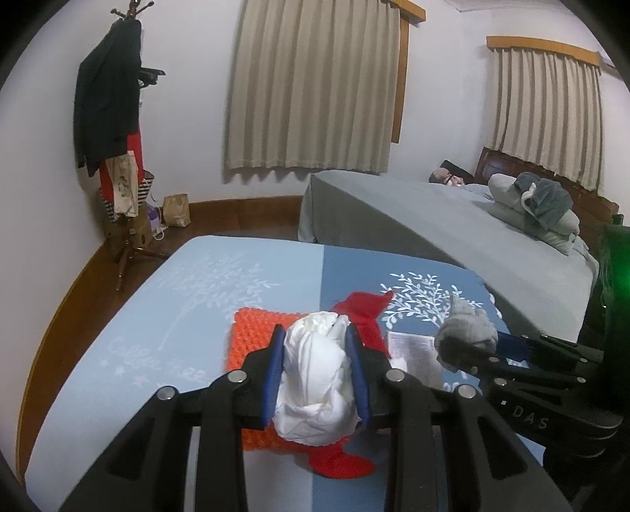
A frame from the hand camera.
The actual distance between pixel (125,207) and pixel (517,324) is close to 1.647 m.
The actual distance between pixel (518,283) and pixel (416,288) is close to 0.450 m.
The vector from pixel (311,340) to pixel (300,379) has a length of 0.019 m.
Taking pixel (416,288) as the reference, pixel (517,324) is farther away by 0.085 m.
Pixel (125,207) is more remote from the camera than pixel (300,379) by 0.839 m.
Of pixel (518,283) and pixel (311,340), the camera is farther from pixel (518,283).
